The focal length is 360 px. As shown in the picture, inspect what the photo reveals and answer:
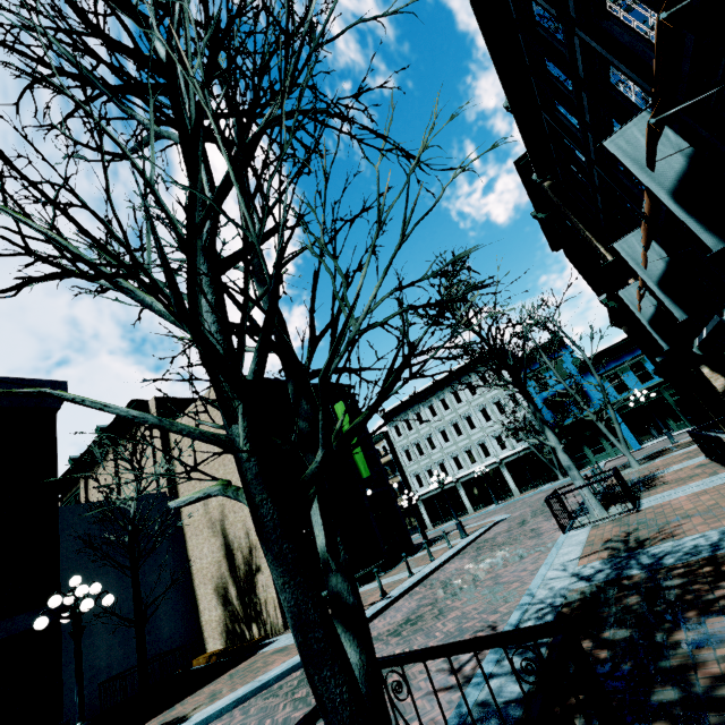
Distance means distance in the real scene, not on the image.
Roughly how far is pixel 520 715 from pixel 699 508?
7077 mm

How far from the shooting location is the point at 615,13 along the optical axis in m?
6.41

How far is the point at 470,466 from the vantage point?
3678 centimetres

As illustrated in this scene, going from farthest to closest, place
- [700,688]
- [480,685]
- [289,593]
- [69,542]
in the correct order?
[69,542] > [480,685] > [700,688] > [289,593]

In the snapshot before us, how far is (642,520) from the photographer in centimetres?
869

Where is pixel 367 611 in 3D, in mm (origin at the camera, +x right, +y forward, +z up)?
(161, 11422, -7835)

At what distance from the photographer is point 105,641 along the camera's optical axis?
49.1 feet

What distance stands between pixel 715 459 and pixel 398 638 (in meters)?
11.2

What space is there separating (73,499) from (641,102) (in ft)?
121

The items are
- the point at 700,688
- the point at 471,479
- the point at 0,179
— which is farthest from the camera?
the point at 471,479

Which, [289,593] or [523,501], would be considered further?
[523,501]

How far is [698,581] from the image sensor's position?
189 inches

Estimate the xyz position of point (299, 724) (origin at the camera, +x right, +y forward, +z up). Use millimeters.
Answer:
(-482, 2777, -2773)

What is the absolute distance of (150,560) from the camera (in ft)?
57.8

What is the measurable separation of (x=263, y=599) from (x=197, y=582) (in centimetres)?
502

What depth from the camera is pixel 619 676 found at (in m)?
3.64

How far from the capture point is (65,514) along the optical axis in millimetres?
16172

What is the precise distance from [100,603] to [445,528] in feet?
85.6

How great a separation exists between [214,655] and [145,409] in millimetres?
13667

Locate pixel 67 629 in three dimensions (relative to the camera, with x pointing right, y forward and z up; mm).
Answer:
(-11683, 14352, -10562)

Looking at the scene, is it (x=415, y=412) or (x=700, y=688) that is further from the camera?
(x=415, y=412)

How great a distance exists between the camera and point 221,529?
17484 mm

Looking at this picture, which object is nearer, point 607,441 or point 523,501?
point 523,501
